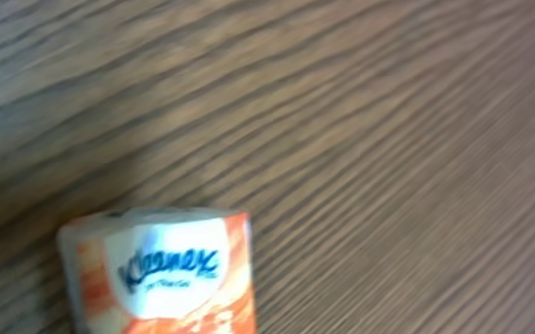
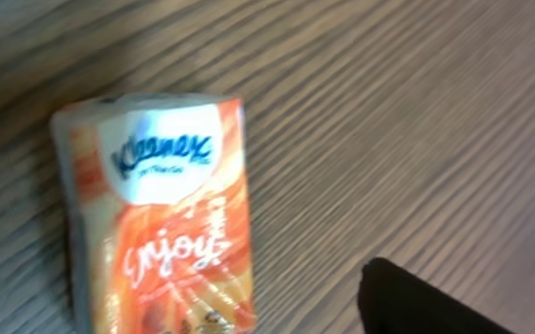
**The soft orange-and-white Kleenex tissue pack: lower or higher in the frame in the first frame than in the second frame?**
Lower.

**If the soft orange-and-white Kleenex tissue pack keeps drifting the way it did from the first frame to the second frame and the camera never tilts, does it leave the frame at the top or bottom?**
Top.

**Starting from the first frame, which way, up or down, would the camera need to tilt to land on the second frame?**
Down.

